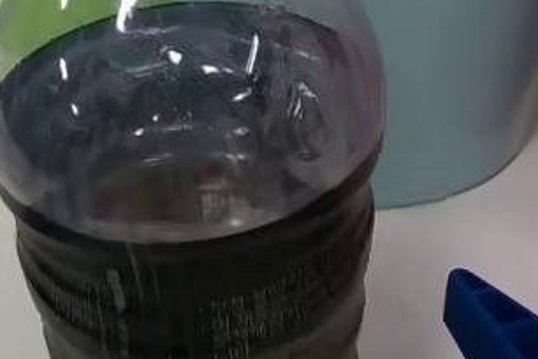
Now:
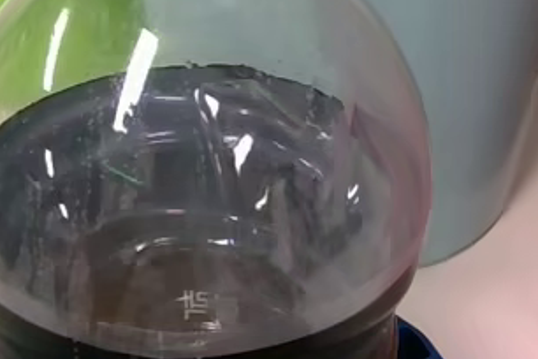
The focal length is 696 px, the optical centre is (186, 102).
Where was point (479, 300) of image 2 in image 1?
[492, 230]
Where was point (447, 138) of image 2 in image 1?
[462, 69]
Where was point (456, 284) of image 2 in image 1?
[470, 216]
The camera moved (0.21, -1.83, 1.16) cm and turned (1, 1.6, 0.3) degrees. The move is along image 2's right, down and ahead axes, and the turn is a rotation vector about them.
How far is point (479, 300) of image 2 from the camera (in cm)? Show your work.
Match in image 1: (492, 230)
Lens distortion: small
Corrected for the turn = (492, 230) rotated by (-1, -1.6, -0.3) degrees = (471, 239)
Shift in y = 239 - 300 = -61 px
Pixels from centre = 239 - 102 = 137 px
Depth = (focal length * move down - pixels from centre * move ahead) / shift = (696 * (-1.83) - 137 * 1.16) / (-61) = (-1273.68 - 158.92) / (-61) = -1432.6 / (-61) = 23.5 cm
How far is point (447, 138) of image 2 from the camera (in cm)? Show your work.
Match in image 1: (462, 69)
Lens distortion: small
Corrected for the turn = (462, 69) rotated by (-1, -1.6, -0.3) degrees = (439, 80)
Shift in y = 80 - 138 = -58 px
Pixels from centre = 80 - 102 = -22 px
Depth = (focal length * move down - pixels from centre * move ahead) / shift = (696 * (-1.83) - (-22) * 1.16) / (-58) = (-1273.68 - (-25.52)) / (-58) = -1248.16 / (-58) = 21.5 cm
